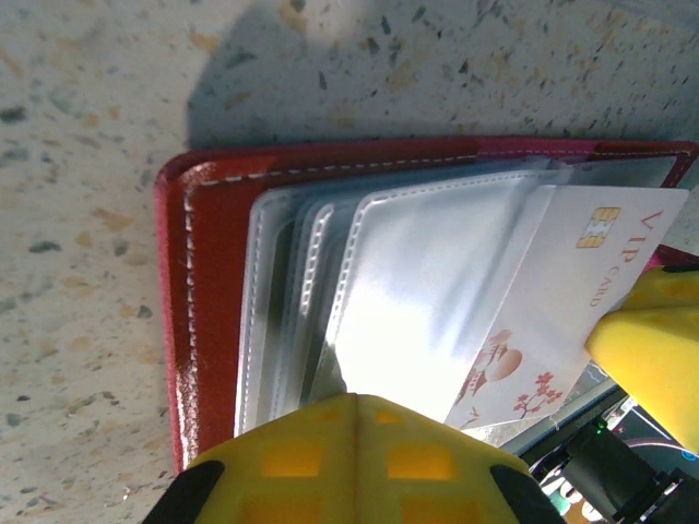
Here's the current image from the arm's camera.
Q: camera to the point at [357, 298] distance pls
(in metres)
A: 0.074
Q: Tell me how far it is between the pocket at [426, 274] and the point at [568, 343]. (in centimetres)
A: 7.3
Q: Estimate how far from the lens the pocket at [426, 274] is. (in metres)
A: 0.081
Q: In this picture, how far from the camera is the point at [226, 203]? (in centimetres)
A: 5.6
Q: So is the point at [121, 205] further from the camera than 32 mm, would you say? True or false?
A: true
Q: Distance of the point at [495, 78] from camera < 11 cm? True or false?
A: true
